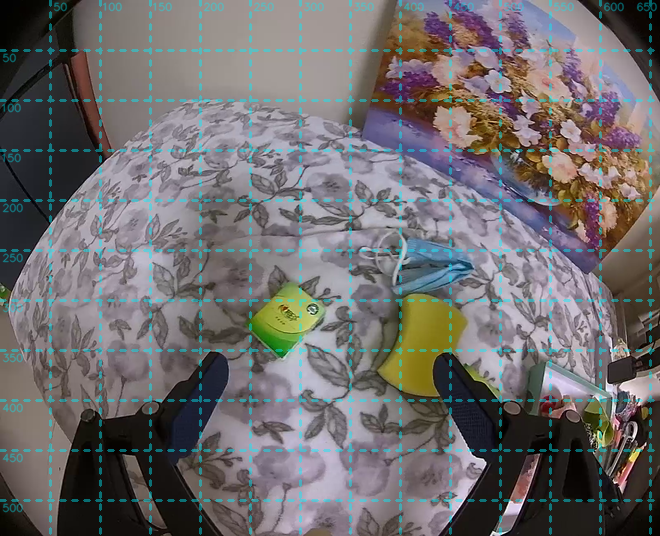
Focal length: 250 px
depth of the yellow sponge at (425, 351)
21.3 centimeters
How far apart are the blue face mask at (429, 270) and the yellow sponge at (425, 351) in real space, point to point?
8.5 centimeters
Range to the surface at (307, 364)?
23.5 centimeters
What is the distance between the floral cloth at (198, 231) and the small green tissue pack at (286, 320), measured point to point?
17.1 centimeters
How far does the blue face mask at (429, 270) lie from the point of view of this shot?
24.9 centimeters
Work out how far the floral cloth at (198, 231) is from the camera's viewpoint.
28.7 centimeters
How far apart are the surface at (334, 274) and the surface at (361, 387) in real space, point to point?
12.4 centimeters
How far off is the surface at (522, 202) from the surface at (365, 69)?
37.8 centimeters
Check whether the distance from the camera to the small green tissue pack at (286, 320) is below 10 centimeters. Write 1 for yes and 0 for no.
0
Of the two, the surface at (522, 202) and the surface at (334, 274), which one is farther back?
the surface at (522, 202)
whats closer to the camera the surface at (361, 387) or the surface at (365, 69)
the surface at (361, 387)
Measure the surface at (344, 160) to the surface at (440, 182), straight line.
16.7 centimeters
